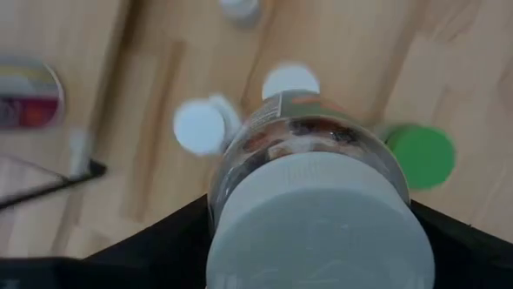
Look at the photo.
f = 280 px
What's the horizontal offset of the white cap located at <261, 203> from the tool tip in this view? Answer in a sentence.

Seen from the wrist camera, the white cap located at <261, 203> is offset from the fingertips by 1.4 cm to the left.

